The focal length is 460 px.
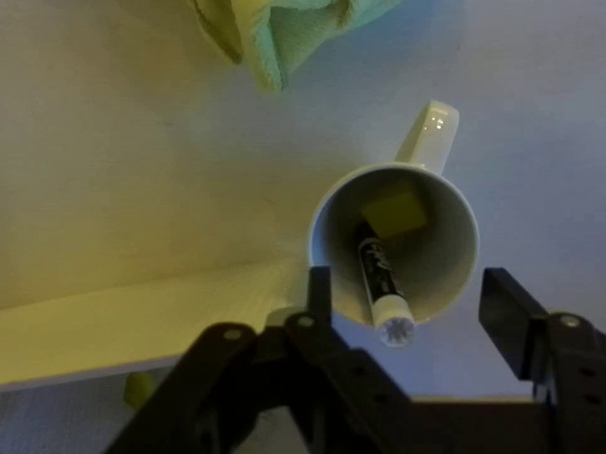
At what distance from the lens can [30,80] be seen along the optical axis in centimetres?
33.3

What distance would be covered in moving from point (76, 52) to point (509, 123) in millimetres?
296

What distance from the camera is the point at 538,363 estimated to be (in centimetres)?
12.2

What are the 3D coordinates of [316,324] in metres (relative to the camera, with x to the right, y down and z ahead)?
(0.004, 0.026, 0.123)

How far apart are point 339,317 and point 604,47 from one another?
25.0cm

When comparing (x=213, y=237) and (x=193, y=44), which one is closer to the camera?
(x=193, y=44)

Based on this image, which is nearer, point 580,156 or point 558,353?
point 558,353

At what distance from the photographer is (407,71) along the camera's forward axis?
0.302 metres

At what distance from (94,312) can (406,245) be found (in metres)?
0.198

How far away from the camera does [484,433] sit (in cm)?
8.5

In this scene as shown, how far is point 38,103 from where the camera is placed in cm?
33.6

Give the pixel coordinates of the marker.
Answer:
(379, 270)

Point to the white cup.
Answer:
(450, 252)

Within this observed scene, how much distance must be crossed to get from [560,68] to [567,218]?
99mm

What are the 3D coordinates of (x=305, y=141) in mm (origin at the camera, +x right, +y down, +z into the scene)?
(2, -59, 320)

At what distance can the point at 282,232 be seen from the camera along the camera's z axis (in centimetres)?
33.7

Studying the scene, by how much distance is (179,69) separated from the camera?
31.9 centimetres

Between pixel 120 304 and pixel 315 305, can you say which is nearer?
pixel 315 305

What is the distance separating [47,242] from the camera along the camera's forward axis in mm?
360
